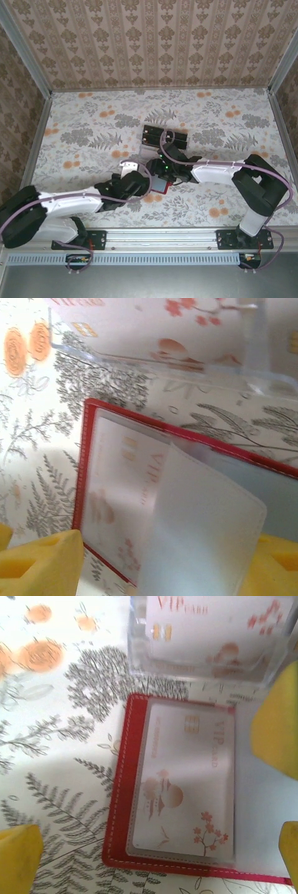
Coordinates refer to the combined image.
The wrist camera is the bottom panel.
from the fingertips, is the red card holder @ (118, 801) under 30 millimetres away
No
